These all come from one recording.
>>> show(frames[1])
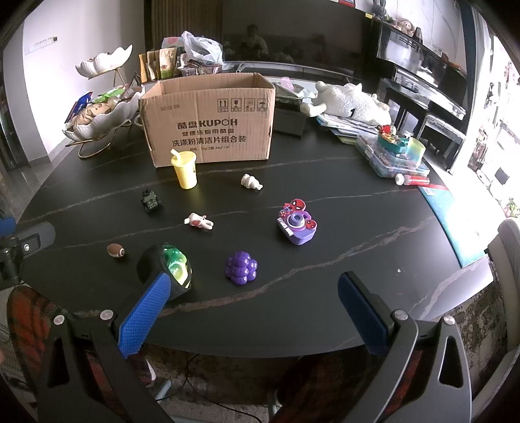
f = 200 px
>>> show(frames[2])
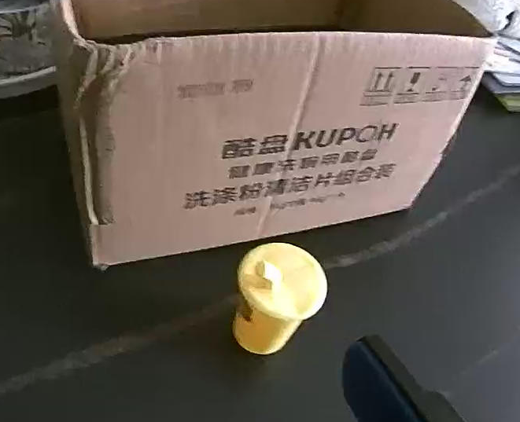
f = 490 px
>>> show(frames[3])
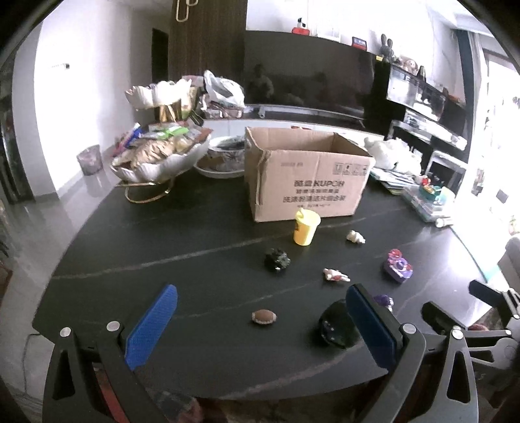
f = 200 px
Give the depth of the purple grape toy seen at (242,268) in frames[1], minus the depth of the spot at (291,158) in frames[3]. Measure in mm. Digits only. -91
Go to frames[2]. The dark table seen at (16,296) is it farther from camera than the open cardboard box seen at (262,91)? yes
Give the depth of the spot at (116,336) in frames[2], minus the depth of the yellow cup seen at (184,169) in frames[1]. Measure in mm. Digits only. -44
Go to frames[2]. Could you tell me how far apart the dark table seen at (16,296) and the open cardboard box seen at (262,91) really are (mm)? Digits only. 178
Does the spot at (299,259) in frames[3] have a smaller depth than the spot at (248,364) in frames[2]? no
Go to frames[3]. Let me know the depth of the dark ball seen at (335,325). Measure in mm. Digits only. 195
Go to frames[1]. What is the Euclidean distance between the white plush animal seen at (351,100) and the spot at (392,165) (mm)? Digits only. 251
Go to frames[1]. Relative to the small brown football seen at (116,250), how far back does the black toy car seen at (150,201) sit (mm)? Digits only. 57
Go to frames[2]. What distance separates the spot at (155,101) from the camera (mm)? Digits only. 189
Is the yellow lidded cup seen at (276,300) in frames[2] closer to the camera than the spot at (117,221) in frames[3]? yes
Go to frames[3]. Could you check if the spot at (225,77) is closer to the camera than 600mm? no
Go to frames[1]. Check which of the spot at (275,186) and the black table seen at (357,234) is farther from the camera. spot at (275,186)
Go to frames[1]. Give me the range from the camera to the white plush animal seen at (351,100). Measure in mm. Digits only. 474
